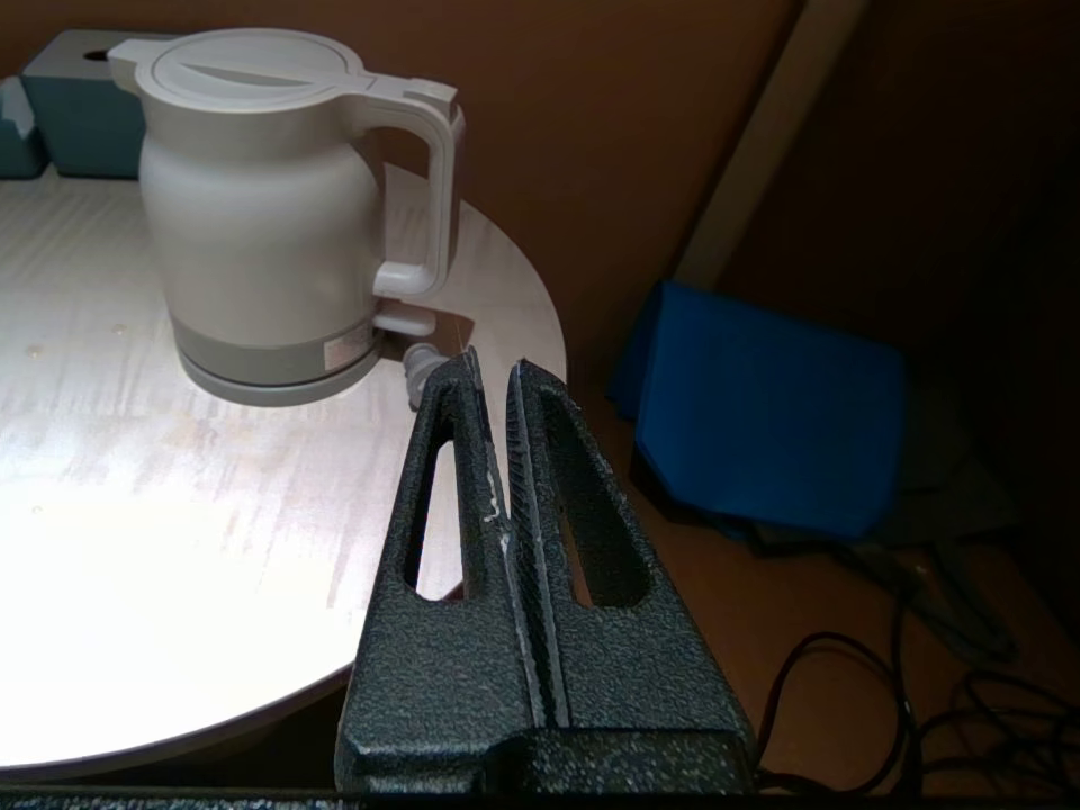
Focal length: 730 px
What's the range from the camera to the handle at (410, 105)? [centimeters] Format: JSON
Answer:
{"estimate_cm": 35.8}
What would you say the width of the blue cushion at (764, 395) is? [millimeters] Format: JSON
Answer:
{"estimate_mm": 309}
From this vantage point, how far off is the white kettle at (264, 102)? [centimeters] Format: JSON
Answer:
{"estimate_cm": 33.8}
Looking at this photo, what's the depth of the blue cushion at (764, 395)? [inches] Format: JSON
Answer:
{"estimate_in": 29.7}
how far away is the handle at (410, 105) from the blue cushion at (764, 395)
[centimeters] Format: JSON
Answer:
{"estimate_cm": 54.7}
